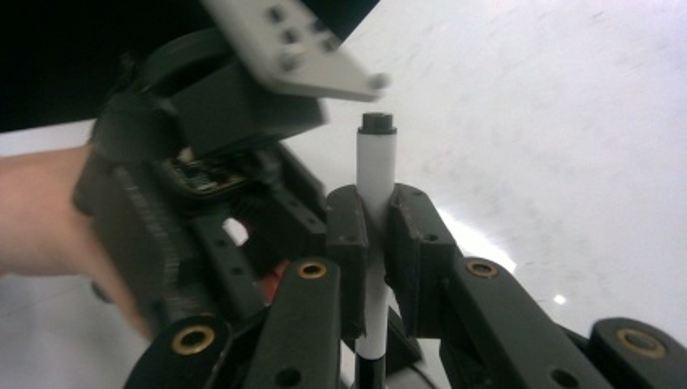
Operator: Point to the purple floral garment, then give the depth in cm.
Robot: No purple floral garment visible
